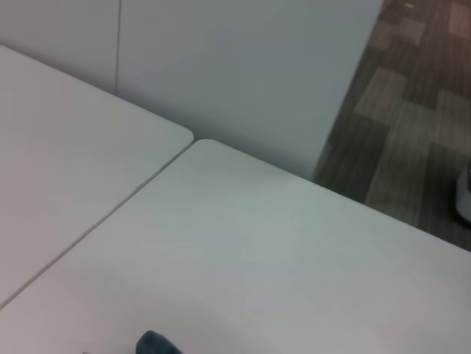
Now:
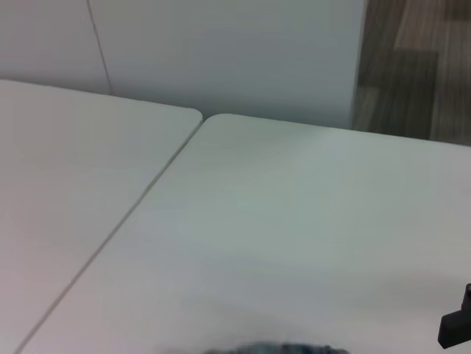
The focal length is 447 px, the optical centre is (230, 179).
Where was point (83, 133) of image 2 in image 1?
[86, 123]
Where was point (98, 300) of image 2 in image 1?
[85, 271]
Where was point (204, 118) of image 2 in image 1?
[195, 139]
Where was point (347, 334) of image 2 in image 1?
[279, 341]
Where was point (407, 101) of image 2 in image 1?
[354, 162]
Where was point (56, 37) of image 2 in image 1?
[81, 30]
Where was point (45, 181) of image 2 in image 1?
[48, 157]
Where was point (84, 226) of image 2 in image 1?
[79, 205]
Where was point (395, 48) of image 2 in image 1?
[355, 111]
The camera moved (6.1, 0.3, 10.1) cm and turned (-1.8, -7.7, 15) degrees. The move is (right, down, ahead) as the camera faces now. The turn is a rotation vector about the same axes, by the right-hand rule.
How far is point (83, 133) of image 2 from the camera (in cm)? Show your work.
Same point in image 1: (86, 123)
Lens distortion: small
Corrected for the turn = (86, 123) rotated by (1.8, 7.7, -15) degrees = (138, 141)
Shift in x = 138 − 83 = 55 px
Pixels from centre = 138 − 230 = -92 px
Depth = (focal length × move right − pixels from centre × move ahead) ÷ shift = (447 × 6.1 − (-92) × 10.1) ÷ 55 = (2726.7 − (-929.2)) ÷ 55 = 3655.9 ÷ 55 = 66.5 cm
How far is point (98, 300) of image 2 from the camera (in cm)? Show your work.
Same point in image 1: (85, 271)
Lens distortion: small
Corrected for the turn = (85, 271) rotated by (1.8, 7.7, -15) degrees = (175, 280)
Shift in x = 175 − 98 = 77 px
Pixels from centre = 175 − 230 = -55 px
Depth = (focal length × move right − pixels from centre × move ahead) ÷ shift = (447 × 6.1 − (-55) × 10.1) ÷ 77 = (2726.7 − (-555.5)) ÷ 77 = 3282.2 ÷ 77 = 42.6 cm
